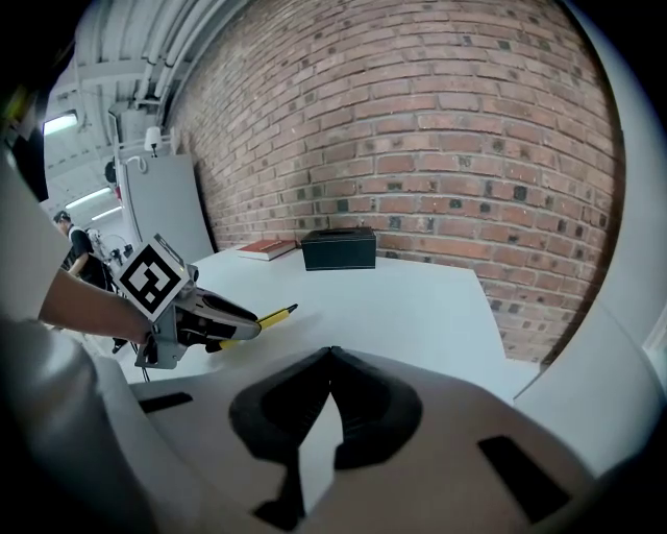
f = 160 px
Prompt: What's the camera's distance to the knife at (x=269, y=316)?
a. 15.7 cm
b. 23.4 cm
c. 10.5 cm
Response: b. 23.4 cm

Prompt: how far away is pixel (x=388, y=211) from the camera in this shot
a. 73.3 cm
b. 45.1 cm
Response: b. 45.1 cm

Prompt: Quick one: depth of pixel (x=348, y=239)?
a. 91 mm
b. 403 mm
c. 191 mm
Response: b. 403 mm

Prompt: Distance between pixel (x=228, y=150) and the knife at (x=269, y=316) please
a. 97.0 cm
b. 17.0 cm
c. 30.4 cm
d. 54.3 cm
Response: a. 97.0 cm

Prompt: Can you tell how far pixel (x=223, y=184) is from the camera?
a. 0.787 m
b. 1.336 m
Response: a. 0.787 m

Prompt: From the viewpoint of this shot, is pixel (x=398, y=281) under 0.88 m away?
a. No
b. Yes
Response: b. Yes

